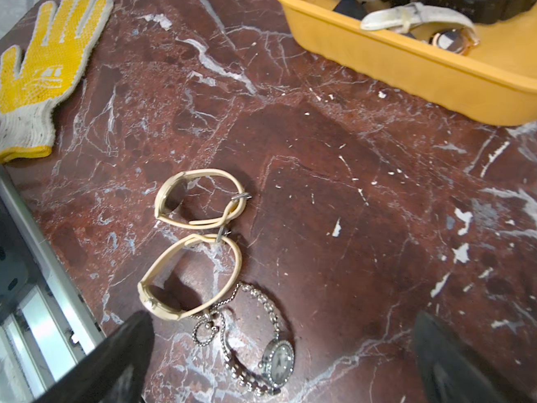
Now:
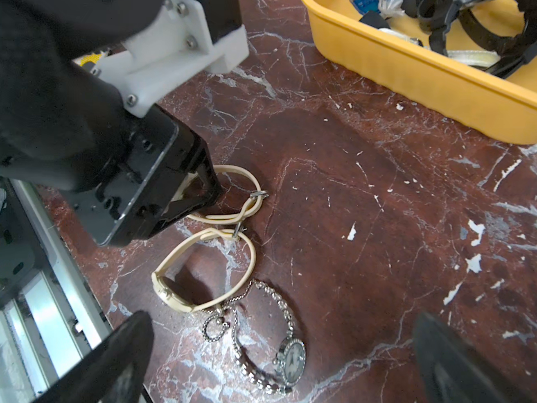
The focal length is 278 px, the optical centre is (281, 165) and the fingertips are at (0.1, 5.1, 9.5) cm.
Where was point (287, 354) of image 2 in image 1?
[273, 356]
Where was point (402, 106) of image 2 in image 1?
[384, 94]
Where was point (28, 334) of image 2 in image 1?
[27, 347]
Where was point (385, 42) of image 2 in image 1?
[357, 30]
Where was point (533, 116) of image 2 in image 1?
[518, 98]
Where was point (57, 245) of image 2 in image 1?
[49, 258]
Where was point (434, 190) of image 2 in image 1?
[420, 180]
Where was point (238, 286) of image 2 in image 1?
[224, 290]
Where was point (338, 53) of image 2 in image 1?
[315, 44]
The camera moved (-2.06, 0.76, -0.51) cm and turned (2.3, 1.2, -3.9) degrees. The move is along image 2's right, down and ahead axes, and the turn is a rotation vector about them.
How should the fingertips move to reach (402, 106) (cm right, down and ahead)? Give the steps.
In image 1: (384, 94)
Lens distortion: small
With the camera's turn undone = (384, 94) rotated by (-2.3, -1.2, 3.9) degrees = (381, 113)
Disparity in x = 381 - 402 = -21 px
Pixels from centre = 381 - 281 = 100 px
Depth = (focal length × move right - pixels from centre × move ahead) / disparity = (278 × (-2.06) - 100 × (-0.51)) / (-21) = (-572.68 - (-51)) / (-21) = -521.68 / (-21) = 24.8 cm
Right of the camera ≈ 10.9 cm
Down from the camera ≈ -5.0 cm
From the fingertips = (right, down, depth) - fingertips = (10.9, -5.0, 24.8) - (0.1, 5.1, 9.5) = (10.8, -10.1, 15.3) cm
Between the fingers? no
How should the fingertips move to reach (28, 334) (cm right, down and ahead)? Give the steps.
In image 1: (27, 347)
Lens distortion: small
With the camera's turn undone = (27, 347) rotated by (-2.3, -1.2, 3.9) degrees = (-4, 348)
Disparity in x = -4 - 28 = -32 px
Pixels from centre = -4 - 281 = -285 px
Depth = (focal length × move right - pixels from centre × move ahead) / disparity = (278 × (-2.06) - (-285) × (-0.51)) / (-32) = (-572.68 - 145.35) / (-32) = -718.03 / (-32) = 22.4 cm
Right of the camera ≈ -20.5 cm
Down from the camera ≈ 12.7 cm
From the fingertips = (right, down, depth) - fingertips = (-20.5, 12.7, 22.4) - (0.1, 5.1, 9.5) = (-20.6, 7.6, 12.9) cm
Between the fingers? no
